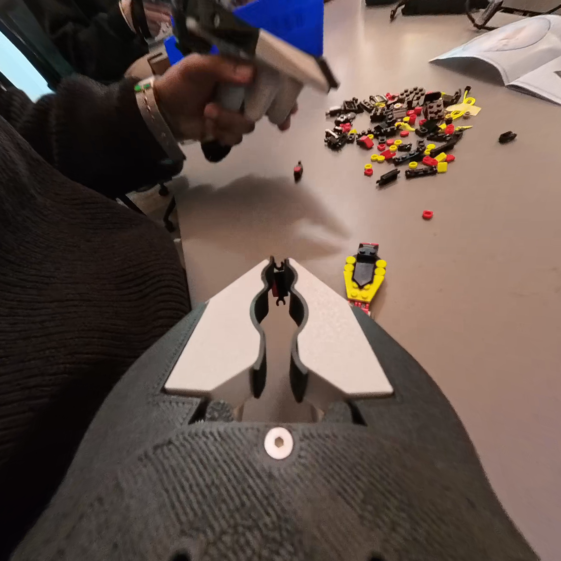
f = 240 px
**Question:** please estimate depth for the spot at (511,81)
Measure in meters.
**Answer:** It's about 0.281 meters away.

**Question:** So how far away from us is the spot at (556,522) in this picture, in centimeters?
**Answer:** Maybe 11.4 centimeters.

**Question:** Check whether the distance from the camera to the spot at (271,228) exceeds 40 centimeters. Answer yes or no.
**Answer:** no

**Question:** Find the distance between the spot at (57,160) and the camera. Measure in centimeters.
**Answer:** Looks like 26.4 centimeters.

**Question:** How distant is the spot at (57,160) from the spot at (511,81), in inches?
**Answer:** About 21.1 inches apart.

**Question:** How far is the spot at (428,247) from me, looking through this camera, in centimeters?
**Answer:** The spot at (428,247) sits about 20.3 centimeters away.

